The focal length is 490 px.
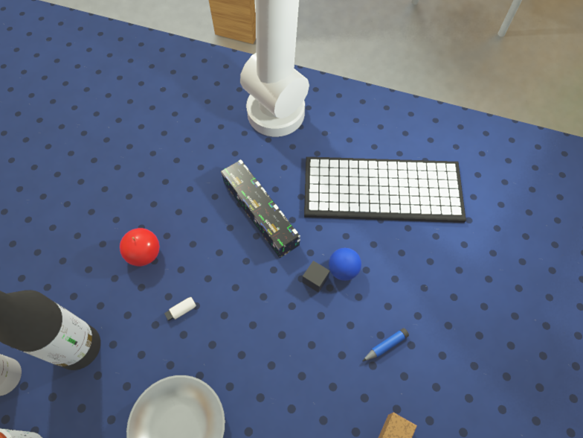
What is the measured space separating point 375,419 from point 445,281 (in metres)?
0.27

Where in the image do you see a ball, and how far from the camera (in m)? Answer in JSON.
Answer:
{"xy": [344, 264], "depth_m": 0.817}

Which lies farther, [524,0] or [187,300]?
[524,0]

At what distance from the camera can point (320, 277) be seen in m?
0.83

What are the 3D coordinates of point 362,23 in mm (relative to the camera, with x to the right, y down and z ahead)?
(293, -806, 2002)

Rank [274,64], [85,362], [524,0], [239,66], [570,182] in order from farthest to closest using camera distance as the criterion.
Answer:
[524,0]
[239,66]
[570,182]
[274,64]
[85,362]

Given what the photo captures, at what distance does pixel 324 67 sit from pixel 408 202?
1139mm

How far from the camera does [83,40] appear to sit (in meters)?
1.12

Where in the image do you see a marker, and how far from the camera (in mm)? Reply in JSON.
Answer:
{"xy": [387, 344], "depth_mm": 795}

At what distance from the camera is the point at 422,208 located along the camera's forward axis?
905 millimetres

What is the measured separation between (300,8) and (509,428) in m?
1.79

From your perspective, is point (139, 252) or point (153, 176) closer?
point (139, 252)

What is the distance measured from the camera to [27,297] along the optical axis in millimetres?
627

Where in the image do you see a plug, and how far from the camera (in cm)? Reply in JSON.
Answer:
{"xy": [180, 309], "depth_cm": 82.4}

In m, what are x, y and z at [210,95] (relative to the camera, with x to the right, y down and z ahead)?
(-0.174, -0.266, 1.049)

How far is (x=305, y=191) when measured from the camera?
92.8 centimetres

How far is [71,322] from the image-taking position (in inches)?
27.88

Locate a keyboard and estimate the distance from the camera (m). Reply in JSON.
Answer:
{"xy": [384, 189], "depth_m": 0.924}

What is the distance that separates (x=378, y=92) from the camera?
105.0cm

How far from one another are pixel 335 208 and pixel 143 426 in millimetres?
484

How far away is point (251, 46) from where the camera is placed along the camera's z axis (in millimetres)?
1948
